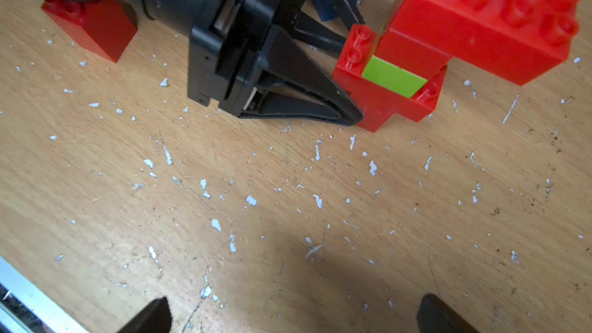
The lime green brick: left or right of the hand?
Answer: Right
In the direction the gripper is pointing, how far off is the lime green brick?
Answer: 0.088 metres
